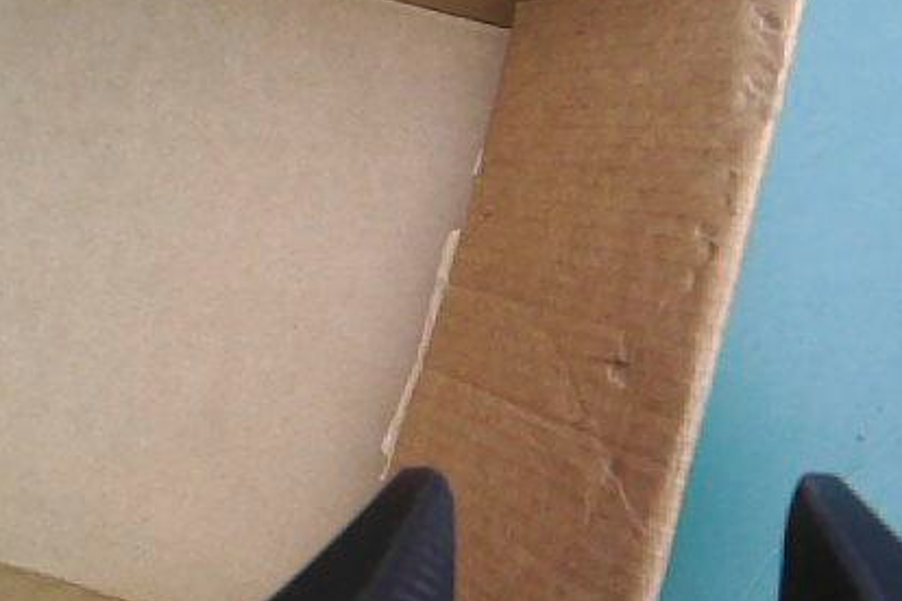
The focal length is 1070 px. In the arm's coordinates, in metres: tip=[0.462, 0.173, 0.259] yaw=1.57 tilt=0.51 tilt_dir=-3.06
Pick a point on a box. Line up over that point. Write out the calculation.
Box: at (232, 273)
Where the gripper would land: (626, 514)
Offset right in the picture ≈ -0.111 m
Offset up in the picture ≈ 0.053 m
Picture right, in the arm's axes = (cos(yaw), sin(yaw)) = (cos(1.57), sin(1.57)) = (0.001, 1.000)
Picture up, in the arm's axes = (-sin(yaw), cos(yaw)) = (-1.000, 0.001)
Move = offset right × picture right + offset up × picture up = -0.111 × (0.001, 1.000) + 0.053 × (-1.000, 0.001) = (-0.053, -0.111) m
Goal = tip + move = (0.462, 0.173) + (-0.053, -0.111) = (0.409, 0.062) m
Length of the move = √((-0.053)² + (-0.111)²) = 0.123 m
Already lined up (within 0.02 m)? 0.123 ≥ 0.02, so no
